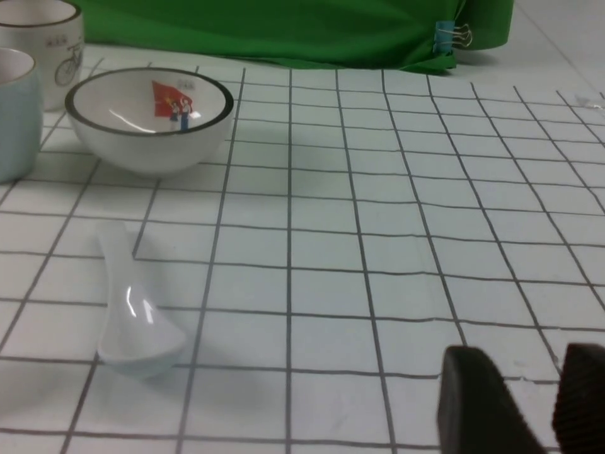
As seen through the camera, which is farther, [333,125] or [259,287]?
[333,125]

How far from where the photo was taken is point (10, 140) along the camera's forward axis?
0.383 metres

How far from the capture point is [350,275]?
353 mm

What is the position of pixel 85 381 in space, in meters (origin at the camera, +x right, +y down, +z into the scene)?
(-0.104, 0.074, 0.277)

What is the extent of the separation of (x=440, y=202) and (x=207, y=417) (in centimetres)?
24.5

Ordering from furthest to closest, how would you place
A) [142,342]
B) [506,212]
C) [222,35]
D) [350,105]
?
[222,35] > [350,105] > [506,212] > [142,342]

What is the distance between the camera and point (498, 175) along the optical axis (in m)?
0.467

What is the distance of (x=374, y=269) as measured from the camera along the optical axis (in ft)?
1.181

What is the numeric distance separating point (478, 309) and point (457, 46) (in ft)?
1.290

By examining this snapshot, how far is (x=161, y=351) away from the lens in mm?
294

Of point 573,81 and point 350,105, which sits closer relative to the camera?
point 350,105

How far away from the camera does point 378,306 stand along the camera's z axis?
0.333 metres

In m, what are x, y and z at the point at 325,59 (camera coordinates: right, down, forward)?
(0.025, -0.181, 0.623)

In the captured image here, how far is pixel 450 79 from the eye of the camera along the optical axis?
2.061 ft

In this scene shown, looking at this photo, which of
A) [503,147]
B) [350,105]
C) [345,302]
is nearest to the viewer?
[345,302]

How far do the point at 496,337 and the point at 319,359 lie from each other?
10.3cm

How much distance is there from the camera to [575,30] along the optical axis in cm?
82.6

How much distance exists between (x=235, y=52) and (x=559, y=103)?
34.7 cm

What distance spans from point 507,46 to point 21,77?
59.1 centimetres

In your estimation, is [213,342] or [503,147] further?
[503,147]

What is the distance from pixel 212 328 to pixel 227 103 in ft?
0.573

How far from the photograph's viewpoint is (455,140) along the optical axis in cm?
51.2

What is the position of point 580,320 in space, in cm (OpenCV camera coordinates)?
(16.5, 5.6, 33.6)
